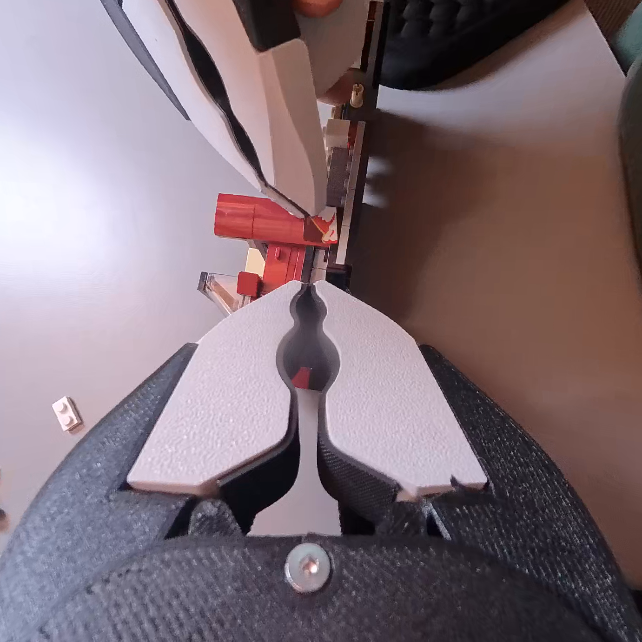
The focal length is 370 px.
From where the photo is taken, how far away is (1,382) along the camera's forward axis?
0.200 meters

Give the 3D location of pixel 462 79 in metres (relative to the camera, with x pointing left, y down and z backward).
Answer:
(-0.089, -0.154, -0.237)

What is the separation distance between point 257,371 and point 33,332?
19.0 centimetres

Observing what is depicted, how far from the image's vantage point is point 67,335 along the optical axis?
0.205 m

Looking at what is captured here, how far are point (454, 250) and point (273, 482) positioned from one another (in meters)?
0.178

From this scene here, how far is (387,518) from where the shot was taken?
0.060m

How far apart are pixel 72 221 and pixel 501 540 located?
10.23 inches

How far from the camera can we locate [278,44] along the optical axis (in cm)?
9.4

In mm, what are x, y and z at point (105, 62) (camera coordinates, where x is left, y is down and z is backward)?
(149, -177, -247)

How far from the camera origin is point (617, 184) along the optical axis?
21.9cm

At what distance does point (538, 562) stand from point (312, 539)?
1.30 inches

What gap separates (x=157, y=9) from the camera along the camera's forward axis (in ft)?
0.358

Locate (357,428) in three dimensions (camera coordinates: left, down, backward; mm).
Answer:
(-7, 21, -75)

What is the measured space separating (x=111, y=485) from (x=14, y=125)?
289 mm

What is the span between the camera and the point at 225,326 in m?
0.101

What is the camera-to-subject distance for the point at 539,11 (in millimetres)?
237

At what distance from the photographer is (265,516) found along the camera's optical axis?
0.184 metres

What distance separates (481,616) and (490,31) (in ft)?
0.958
